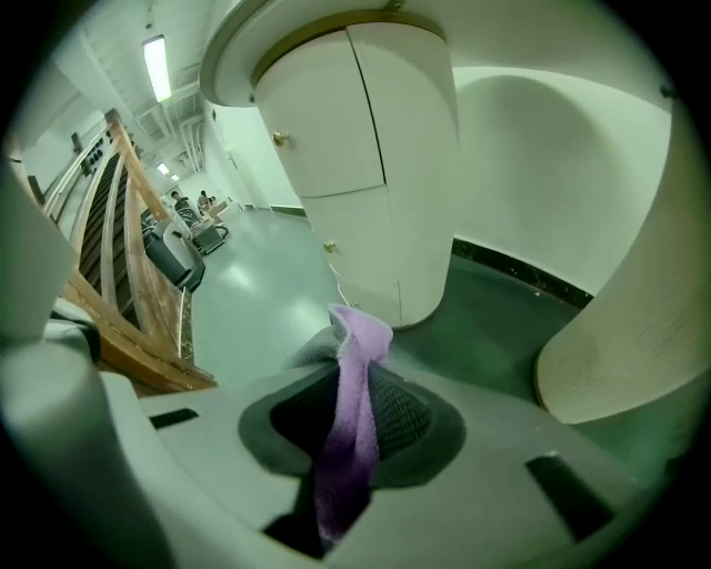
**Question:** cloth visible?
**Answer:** yes

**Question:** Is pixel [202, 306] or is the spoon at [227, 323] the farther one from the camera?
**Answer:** There isn't a spoon in this view.

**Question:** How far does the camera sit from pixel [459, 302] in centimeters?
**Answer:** Depth: 57.4 cm.

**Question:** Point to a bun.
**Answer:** I can't see the bun here.

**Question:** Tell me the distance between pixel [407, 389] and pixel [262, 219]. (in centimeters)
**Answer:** Straight line: 255.7 cm.

